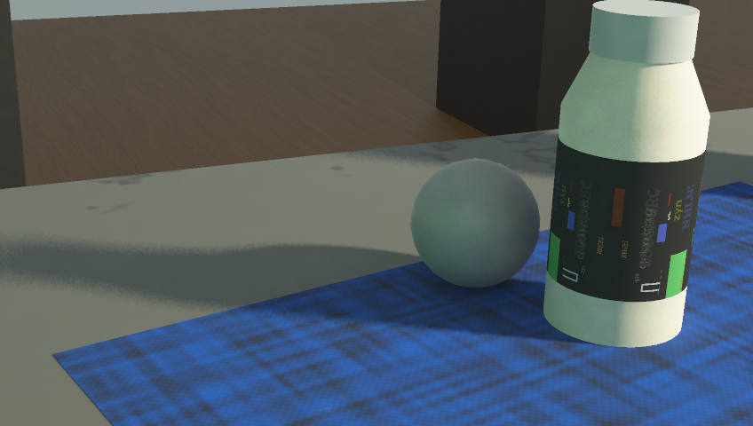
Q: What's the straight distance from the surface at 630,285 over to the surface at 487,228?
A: roughly 5 cm
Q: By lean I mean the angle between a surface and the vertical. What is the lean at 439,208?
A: roughly 26 degrees
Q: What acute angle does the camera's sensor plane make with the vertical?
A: roughly 20 degrees
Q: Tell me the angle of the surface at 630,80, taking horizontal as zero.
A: roughly 66 degrees
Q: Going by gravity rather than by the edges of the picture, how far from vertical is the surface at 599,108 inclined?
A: roughly 24 degrees
